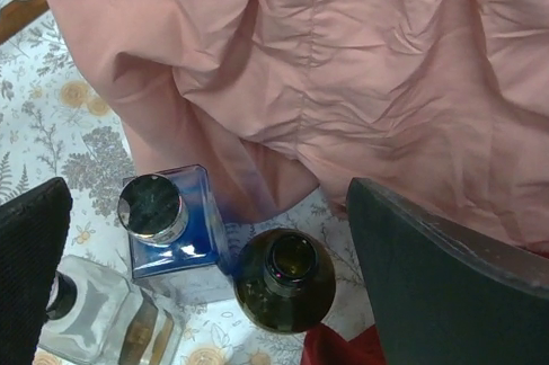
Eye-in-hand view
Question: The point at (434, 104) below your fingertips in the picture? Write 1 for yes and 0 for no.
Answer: 0.

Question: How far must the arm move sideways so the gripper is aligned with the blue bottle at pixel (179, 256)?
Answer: About 1.7 centimetres to the left, I think.

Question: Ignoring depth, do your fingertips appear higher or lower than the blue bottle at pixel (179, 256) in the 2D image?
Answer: The fingertips are higher in the 2D image.

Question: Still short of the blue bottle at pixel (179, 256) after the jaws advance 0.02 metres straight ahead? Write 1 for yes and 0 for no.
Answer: 1

